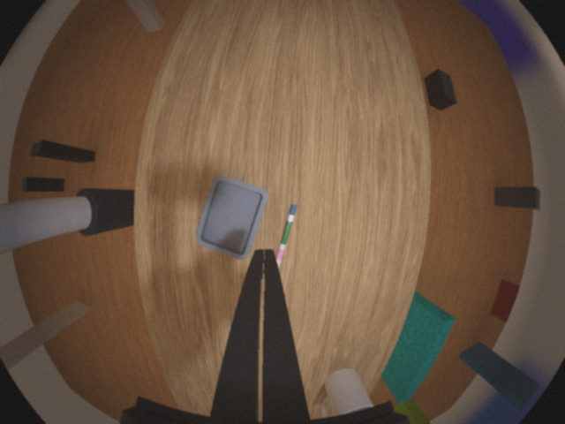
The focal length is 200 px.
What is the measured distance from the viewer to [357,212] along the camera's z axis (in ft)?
0.910

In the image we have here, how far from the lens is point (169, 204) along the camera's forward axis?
0.261 m

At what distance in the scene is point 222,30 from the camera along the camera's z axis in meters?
0.242

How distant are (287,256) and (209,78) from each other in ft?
0.997

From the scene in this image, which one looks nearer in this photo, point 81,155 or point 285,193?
point 285,193

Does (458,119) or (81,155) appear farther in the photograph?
(458,119)

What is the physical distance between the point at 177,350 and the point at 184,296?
139mm

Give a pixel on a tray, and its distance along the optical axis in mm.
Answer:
(231, 216), 265 mm

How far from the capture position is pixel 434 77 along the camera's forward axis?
96.5 cm

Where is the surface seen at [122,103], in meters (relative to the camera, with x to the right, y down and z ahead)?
(-1.214, -0.819, 0.984)

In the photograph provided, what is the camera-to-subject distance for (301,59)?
10.06 inches

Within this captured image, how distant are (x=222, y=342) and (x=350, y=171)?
0.351 metres

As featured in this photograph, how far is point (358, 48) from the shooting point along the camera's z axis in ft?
0.846

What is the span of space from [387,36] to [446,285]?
1875mm

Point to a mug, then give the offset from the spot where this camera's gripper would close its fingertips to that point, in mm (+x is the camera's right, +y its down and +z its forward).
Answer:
(345, 393), offset (128, 297, 84)

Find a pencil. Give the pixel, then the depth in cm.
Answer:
[286,233], 26.6 cm

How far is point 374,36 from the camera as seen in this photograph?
0.257 metres

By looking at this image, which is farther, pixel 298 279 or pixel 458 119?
pixel 458 119

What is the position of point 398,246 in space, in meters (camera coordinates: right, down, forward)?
(0.193, 0.056, 0.286)

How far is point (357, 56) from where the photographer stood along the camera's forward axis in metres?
0.259
